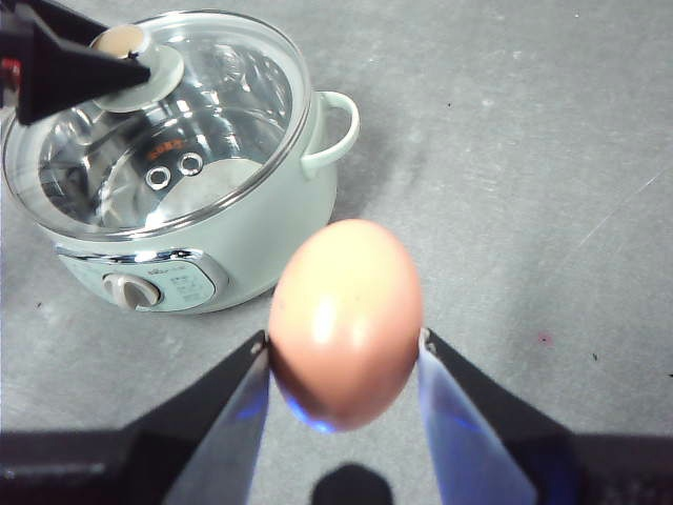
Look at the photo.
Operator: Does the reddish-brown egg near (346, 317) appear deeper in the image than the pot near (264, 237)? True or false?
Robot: False
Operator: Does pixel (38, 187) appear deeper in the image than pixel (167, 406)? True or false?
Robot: True
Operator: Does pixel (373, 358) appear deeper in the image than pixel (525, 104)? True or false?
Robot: False
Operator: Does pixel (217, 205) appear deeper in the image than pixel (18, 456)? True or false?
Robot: True
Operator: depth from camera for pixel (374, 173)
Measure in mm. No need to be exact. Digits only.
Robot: 484
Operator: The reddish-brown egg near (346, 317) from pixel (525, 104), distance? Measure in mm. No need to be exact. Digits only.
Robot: 467
